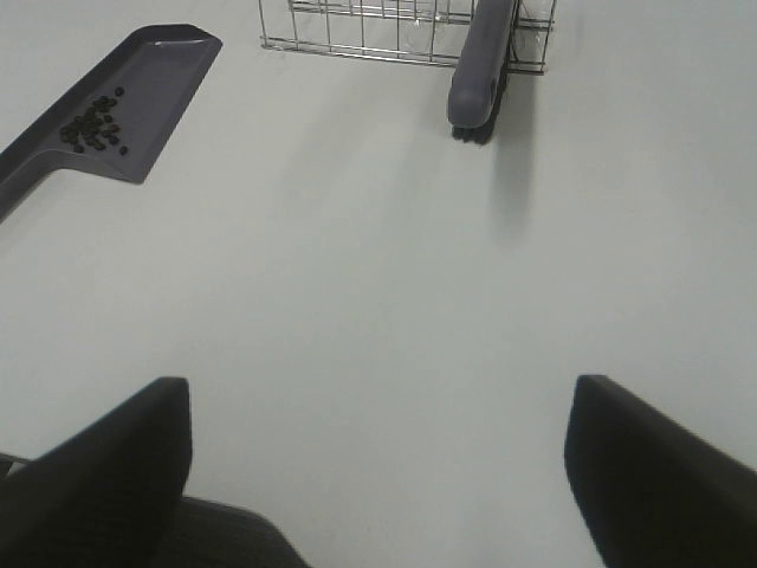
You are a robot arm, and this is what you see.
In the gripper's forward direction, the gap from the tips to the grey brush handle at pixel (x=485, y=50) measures 32.0cm.
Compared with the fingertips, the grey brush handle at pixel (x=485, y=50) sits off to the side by 7.8cm to the right.
